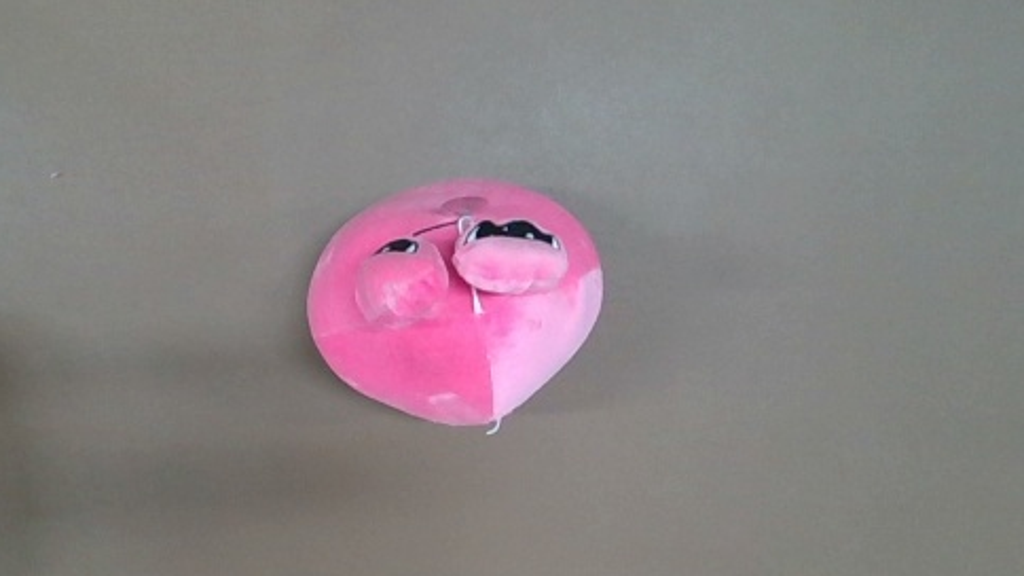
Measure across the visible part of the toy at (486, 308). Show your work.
True size ≈ 17.1 cm
Endpoints: (326, 244), (579, 346)
Apparent size = √((579 − 326)² + (346 − 244)²) = 273 px
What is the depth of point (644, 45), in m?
0.556
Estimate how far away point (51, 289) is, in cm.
60.7
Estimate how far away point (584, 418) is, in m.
0.604
